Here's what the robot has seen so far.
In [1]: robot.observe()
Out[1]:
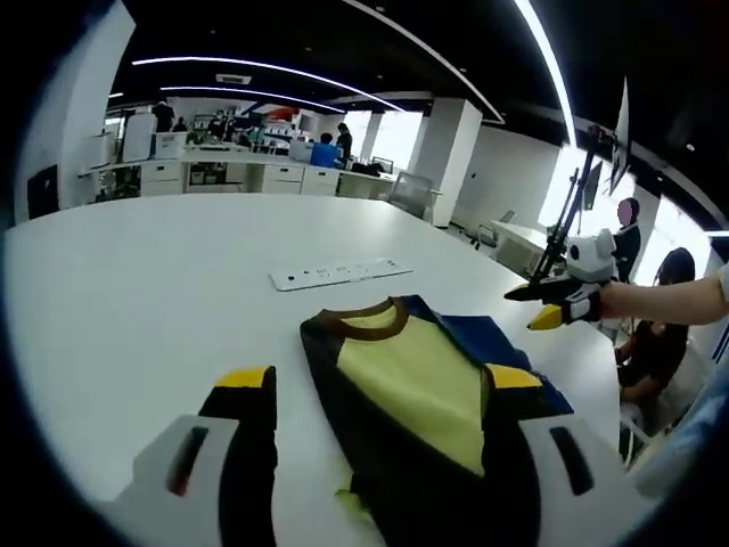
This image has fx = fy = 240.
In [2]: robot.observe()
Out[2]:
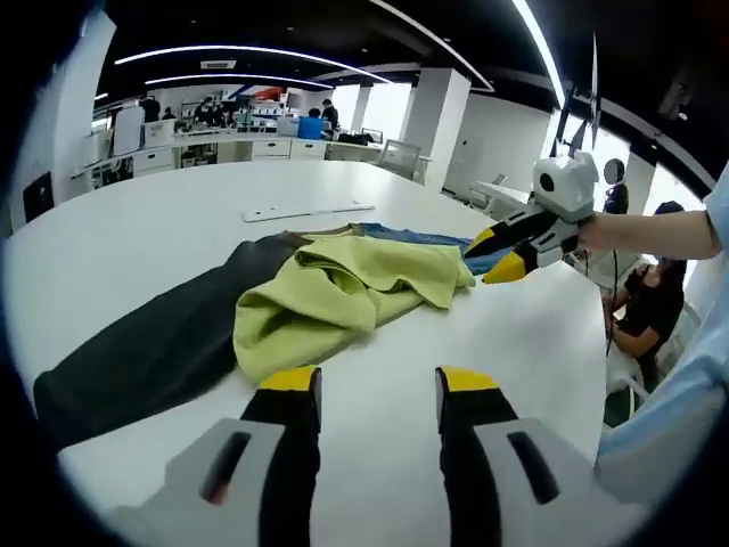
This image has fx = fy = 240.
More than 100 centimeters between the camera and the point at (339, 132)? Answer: Yes
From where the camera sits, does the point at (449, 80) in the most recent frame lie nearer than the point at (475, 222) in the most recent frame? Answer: No
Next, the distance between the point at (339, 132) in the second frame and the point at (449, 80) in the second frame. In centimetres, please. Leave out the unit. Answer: 261.3
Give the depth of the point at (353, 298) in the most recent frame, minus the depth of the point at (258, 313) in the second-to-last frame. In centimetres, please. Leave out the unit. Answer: -5.1
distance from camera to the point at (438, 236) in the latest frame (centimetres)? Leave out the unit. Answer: 46.2
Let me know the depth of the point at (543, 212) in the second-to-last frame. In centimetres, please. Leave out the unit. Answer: 379.4
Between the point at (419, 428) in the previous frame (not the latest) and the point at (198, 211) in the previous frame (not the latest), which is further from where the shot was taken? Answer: point at (198, 211) in the previous frame (not the latest)
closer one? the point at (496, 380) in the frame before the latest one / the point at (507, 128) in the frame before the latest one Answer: point at (496, 380) in the frame before the latest one
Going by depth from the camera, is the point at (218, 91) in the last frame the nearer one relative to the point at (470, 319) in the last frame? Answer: No
